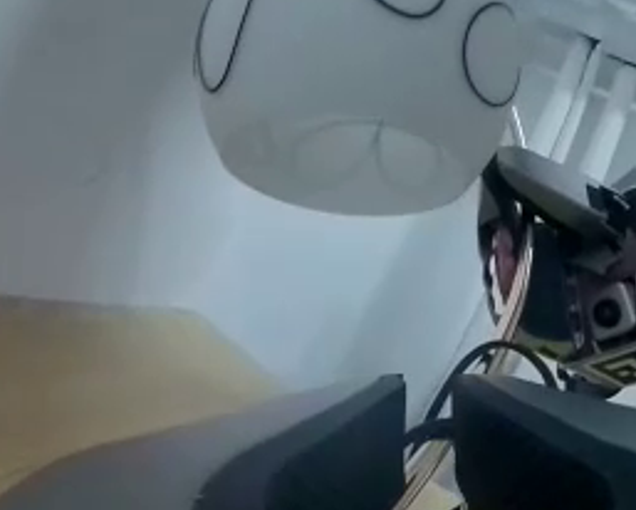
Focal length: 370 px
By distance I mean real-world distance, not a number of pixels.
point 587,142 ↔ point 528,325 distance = 122.0 cm
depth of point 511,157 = 18.8 cm
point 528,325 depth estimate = 21.7 cm
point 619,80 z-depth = 95.7 cm
